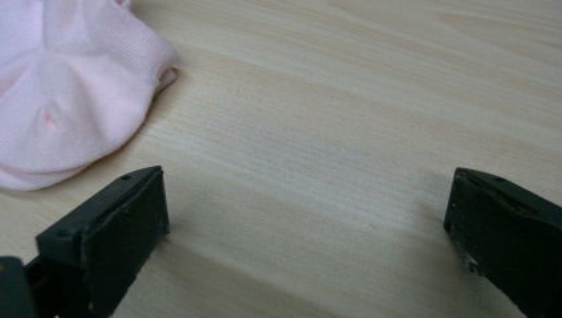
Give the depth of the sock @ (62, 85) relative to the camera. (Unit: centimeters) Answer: 12.6 centimeters
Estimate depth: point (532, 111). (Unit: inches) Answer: 5.2 inches
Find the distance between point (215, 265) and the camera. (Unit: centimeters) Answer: 10.5 centimeters
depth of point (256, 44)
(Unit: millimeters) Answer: 149 millimeters
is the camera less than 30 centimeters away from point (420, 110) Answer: Yes
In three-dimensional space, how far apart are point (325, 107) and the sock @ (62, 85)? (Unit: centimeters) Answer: 11.8 centimeters
